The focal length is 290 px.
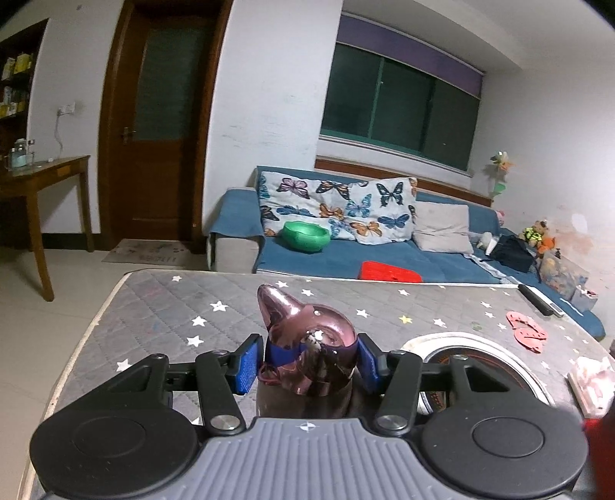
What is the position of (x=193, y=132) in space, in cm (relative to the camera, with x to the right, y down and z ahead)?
(-88.9, -106.2, 189.5)

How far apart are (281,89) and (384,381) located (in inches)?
78.65

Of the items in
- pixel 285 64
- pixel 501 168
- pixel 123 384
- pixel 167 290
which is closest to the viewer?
pixel 123 384

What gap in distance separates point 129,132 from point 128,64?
1.859ft

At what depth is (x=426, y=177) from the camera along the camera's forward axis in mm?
2691

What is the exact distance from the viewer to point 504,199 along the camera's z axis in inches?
93.00

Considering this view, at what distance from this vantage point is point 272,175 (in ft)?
5.783

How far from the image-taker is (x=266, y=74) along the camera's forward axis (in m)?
1.563

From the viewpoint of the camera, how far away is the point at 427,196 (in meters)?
2.142

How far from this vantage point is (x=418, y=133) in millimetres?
2602

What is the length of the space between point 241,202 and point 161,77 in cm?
134.8

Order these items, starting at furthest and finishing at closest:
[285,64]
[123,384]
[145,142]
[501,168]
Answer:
[501,168], [145,142], [285,64], [123,384]

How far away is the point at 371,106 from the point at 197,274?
8.566 feet

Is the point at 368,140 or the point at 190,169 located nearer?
the point at 190,169

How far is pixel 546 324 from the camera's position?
53.7 centimetres

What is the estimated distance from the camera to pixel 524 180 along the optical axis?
208.6cm

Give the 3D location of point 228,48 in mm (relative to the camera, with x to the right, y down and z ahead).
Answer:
(-532, -1465, 1412)

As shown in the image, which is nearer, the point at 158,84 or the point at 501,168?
the point at 158,84

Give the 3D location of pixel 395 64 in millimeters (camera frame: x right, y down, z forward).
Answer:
(860, -2056, 2228)

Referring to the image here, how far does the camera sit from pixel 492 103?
2302 mm

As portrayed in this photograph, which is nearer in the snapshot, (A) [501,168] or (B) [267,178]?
(B) [267,178]

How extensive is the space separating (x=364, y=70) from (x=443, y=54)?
102.5 cm

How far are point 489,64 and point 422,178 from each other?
5.497ft
